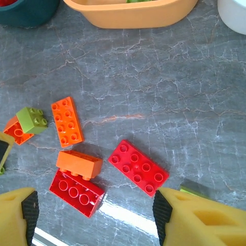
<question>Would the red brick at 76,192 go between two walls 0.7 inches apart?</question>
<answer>no</answer>
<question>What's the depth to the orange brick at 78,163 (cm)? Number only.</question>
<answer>23.5</answer>
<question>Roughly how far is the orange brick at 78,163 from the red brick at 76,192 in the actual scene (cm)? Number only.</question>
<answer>4.0</answer>
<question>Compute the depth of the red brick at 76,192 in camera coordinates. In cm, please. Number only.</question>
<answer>24.7</answer>
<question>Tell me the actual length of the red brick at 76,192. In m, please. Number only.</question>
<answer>0.066</answer>
